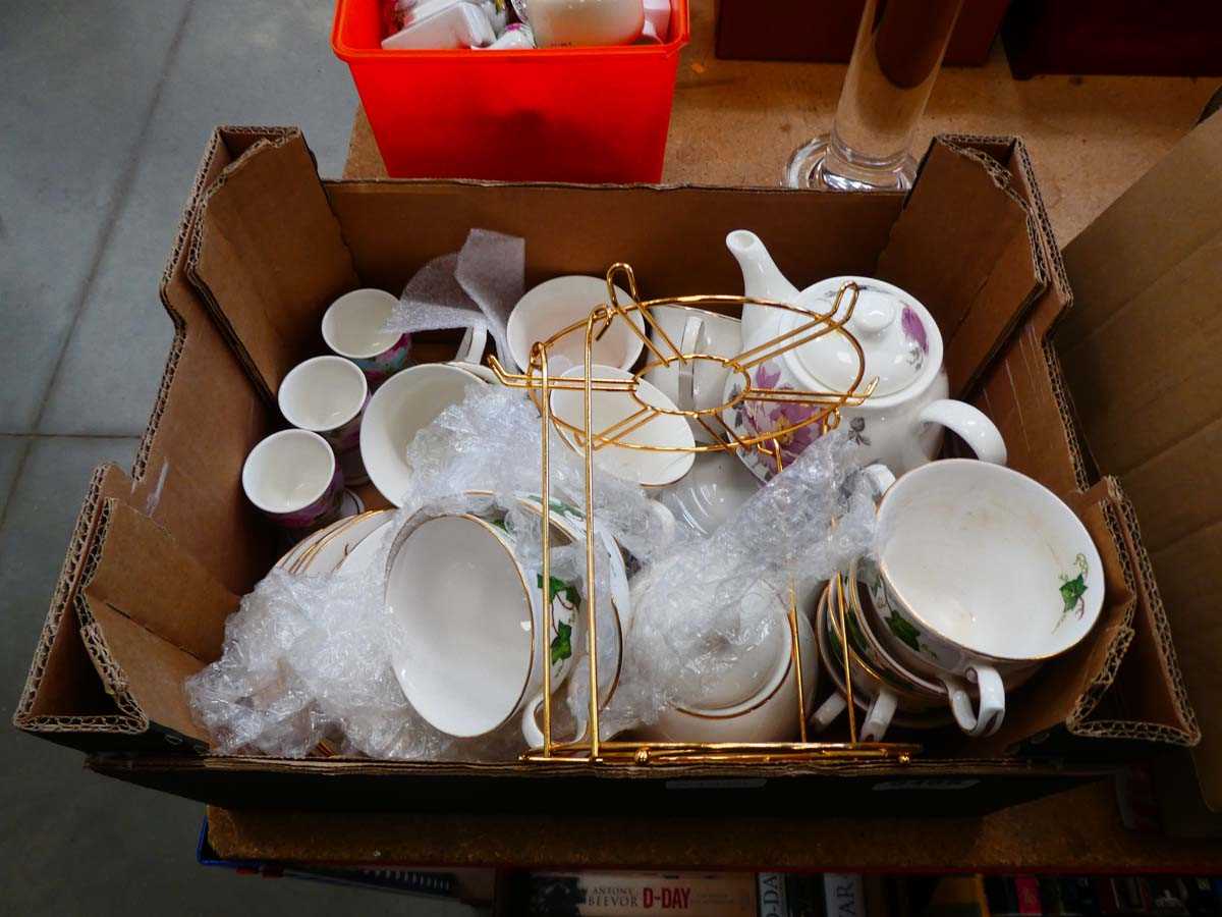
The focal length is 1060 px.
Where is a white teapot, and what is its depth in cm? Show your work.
Pixel: (836, 367)
Edges: (743, 308), (1004, 457)
Span in pixels = sqrt((1004 - 743)^2 + (457 - 308)^2) = 301 px
True span: about 15.2 cm
Depth = focal length * true span / span in pixels = 1060 * 15.2 / 301 = 53.5 cm
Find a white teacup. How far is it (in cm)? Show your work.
Pixel: (979, 579)
Edges: (923, 466), (1028, 677)
Span in pixels = sqrt((1028 - 923)^2 + (677 - 466)^2) = 236 px
True span: about 11.4 cm
Depth = focal length * true span / span in pixels = 1060 * 11.4 / 236 = 51.2 cm
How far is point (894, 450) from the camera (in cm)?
55.3
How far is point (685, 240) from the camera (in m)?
0.65
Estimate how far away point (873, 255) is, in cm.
66.2
